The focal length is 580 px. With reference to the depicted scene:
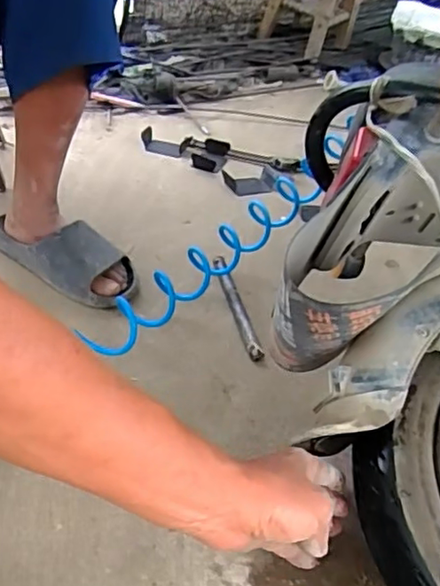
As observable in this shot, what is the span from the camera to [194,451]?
1.093 feet

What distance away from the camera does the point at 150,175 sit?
1.10 m

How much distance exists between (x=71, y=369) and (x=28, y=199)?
1.886 ft

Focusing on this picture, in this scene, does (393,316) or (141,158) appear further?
(141,158)

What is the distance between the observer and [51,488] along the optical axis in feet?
1.86

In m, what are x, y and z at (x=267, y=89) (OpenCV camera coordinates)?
(0.100, -0.481, 1.499)

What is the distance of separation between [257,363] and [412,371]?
11.39 inches

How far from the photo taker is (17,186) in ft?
2.62

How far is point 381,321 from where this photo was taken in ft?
1.66

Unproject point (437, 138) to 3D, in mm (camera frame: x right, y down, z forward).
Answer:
(182, -128, 550)

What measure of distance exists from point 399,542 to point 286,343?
0.19 metres

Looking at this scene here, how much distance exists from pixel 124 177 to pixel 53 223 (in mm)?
289

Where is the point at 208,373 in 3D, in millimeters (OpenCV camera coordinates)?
(-18, 105, 727)

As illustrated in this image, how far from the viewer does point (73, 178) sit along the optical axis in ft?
3.42

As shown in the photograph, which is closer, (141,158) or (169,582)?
(169,582)

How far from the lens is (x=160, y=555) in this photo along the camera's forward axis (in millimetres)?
534

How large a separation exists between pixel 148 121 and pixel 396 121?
78.9 centimetres

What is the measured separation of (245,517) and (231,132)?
107.6 centimetres

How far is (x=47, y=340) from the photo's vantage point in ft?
0.90

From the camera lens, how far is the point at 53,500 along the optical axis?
55.6 cm
